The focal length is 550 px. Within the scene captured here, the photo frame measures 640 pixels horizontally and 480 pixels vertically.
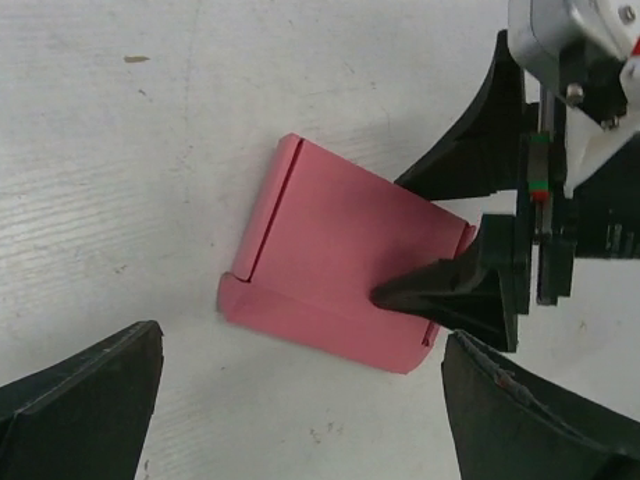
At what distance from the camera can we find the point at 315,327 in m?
0.30

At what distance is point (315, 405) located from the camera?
318mm

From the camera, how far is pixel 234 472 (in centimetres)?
29.2

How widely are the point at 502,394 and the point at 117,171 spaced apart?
235 millimetres

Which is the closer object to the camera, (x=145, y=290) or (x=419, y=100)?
(x=145, y=290)

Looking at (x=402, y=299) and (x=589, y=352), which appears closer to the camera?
(x=402, y=299)

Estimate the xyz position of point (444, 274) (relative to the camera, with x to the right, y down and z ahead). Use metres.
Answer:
(0.061, 0.017, 0.266)

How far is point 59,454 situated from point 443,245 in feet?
0.89

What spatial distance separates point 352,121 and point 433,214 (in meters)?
0.08

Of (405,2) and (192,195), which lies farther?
(405,2)

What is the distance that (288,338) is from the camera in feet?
1.00

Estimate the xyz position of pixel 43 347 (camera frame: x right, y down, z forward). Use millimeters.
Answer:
(-132, 51, 256)

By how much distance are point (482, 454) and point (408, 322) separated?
21.5cm

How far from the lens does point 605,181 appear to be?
0.22m

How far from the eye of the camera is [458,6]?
39.7cm

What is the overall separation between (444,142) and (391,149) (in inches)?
2.29

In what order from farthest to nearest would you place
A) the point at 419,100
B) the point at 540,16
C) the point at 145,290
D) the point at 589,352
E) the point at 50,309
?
the point at 589,352, the point at 419,100, the point at 145,290, the point at 50,309, the point at 540,16

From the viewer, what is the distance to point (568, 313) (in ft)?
1.39

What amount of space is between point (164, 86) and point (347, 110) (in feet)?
0.37

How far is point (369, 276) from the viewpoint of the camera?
312mm

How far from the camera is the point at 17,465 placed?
0.08 metres

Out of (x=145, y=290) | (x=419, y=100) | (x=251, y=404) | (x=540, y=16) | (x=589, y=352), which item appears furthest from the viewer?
(x=589, y=352)

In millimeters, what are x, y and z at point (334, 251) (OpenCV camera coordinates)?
(8, 6, 303)
